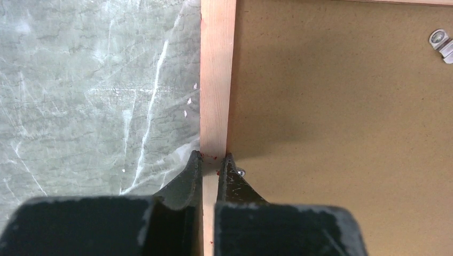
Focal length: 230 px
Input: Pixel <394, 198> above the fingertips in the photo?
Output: no
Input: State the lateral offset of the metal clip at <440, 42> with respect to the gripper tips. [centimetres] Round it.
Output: right: 12 centimetres
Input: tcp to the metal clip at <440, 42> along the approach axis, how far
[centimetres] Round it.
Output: ~3 centimetres
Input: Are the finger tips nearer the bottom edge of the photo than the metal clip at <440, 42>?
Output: yes
